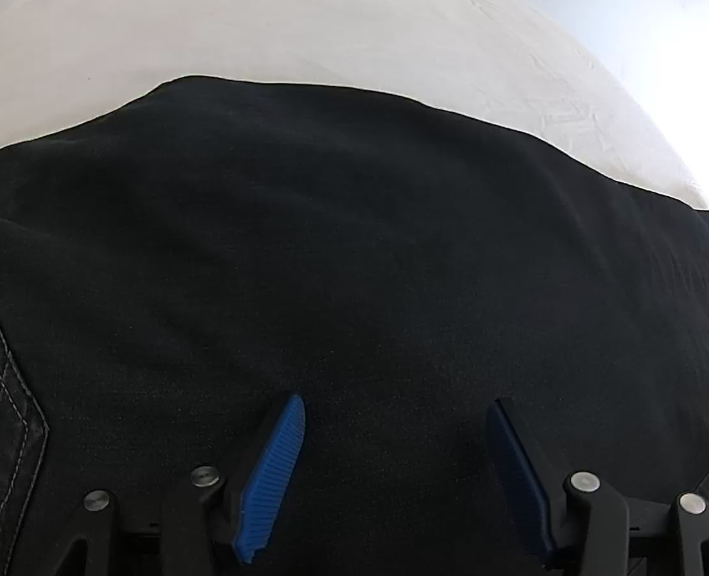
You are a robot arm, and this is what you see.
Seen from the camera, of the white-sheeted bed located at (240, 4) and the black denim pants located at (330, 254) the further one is the white-sheeted bed.
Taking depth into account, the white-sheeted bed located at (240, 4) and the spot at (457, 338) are 30 cm apart.
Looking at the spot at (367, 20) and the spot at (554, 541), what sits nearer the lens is the spot at (554, 541).
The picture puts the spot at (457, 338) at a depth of 14 cm.
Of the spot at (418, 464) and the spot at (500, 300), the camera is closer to the spot at (418, 464).
